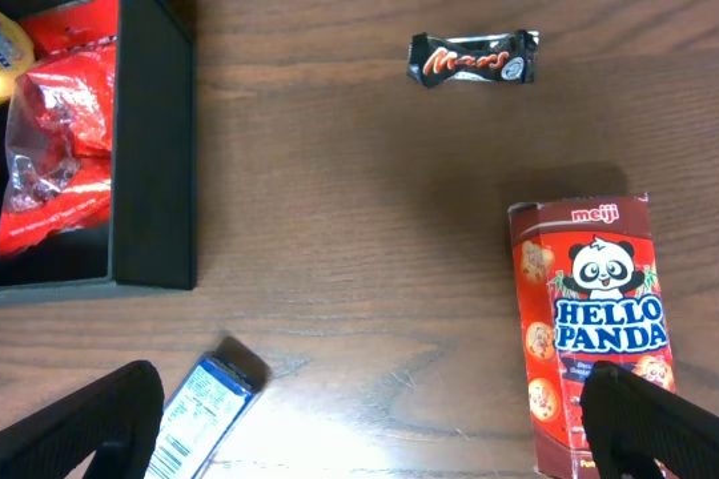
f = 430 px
Query: From the jaws, how far left or right is the Hello Panda box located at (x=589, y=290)?
Result: From here, 112 mm right.
Query: Give the depth of the Hello Panda box relative to the camera.
Result: It's about 222 mm away.
